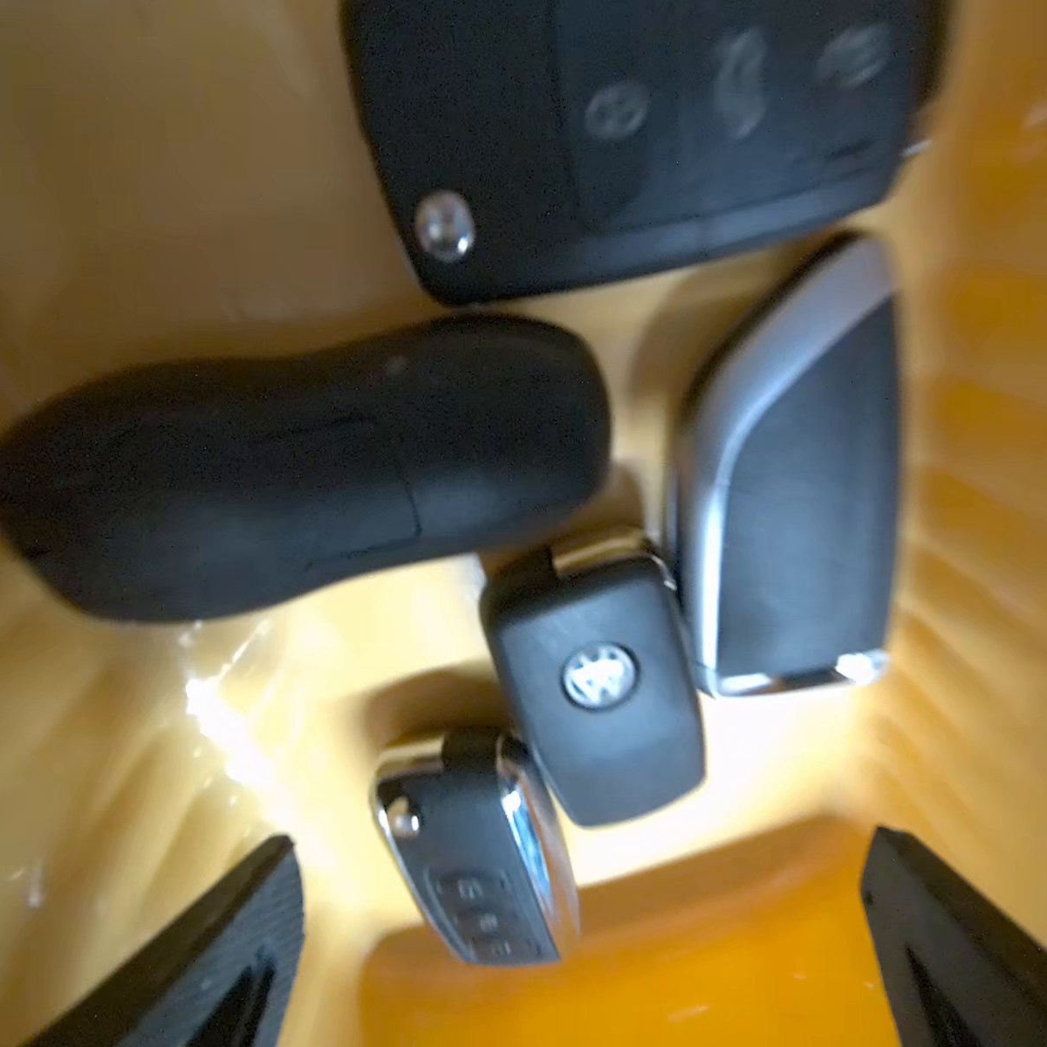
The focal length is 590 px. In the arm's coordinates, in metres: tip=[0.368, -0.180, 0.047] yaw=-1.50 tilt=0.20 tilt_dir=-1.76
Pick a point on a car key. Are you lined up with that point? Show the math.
Car key: at (465, 812)
Spot straight below the gripper: (558, 766)
Offset right in the image ≈ -0.018 m
Offset up in the image ≈ -0.009 m
Image right, in the arm's axes = (cos(yaw), sin(yaw)) = (cos(-1.50), sin(-1.50)) = (0.071, -0.997)
Image up, in the arm's axes = (-sin(yaw), cos(yaw)) = (0.997, 0.071)
Move = offset right * image right + offset up * image up = -0.018 * (0.071, -0.997) + (-0.009) * (0.997, 0.071) = (-0.010, 0.017) m
Goal = tip + move = (0.368, -0.180) + (-0.010, 0.017) = (0.358, -0.163) m
Distance to move = sqrt((-0.010)^2 + 0.017^2) = 0.01972 m
Lined up (within 0.02 m)? 0.01972 < 0.02, so yes
